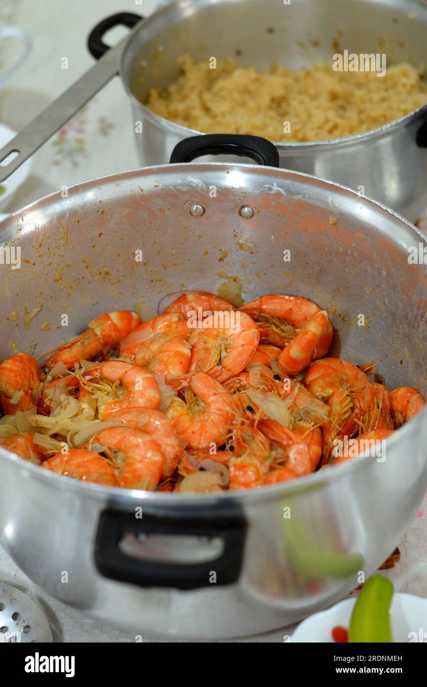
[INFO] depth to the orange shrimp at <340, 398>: 809 millimeters
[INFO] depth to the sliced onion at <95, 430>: 777 millimeters
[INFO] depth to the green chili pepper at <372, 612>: 676 millimeters
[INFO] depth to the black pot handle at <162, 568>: 630 millimeters
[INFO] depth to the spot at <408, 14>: 1086 millimeters
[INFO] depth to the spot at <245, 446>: 740 millimeters
